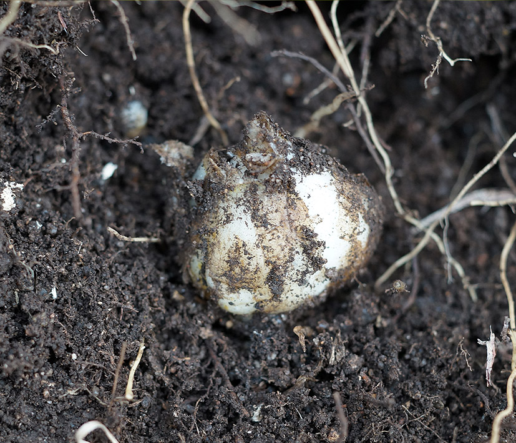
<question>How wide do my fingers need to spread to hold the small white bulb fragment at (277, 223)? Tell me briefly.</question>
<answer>Just about 1.1 inches.</answer>
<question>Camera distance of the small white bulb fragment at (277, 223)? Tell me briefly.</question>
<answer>Estimated at 4.0 inches.</answer>
